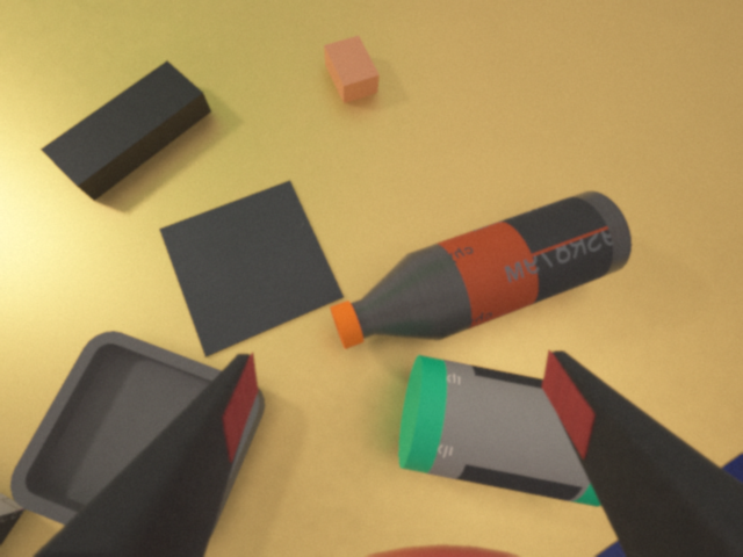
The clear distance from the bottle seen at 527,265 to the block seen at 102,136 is 199 millimetres.
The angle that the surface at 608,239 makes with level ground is 24°.
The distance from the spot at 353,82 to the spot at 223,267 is 185 millimetres.
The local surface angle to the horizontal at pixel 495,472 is 49°.
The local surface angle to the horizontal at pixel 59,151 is 0°.
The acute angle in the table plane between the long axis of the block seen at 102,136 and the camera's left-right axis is 47°.
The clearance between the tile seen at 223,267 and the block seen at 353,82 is 89 millimetres.
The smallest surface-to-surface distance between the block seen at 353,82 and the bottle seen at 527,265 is 160 millimetres.
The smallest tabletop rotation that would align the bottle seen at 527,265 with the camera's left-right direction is 21°.
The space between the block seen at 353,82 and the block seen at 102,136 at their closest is 108 millimetres.
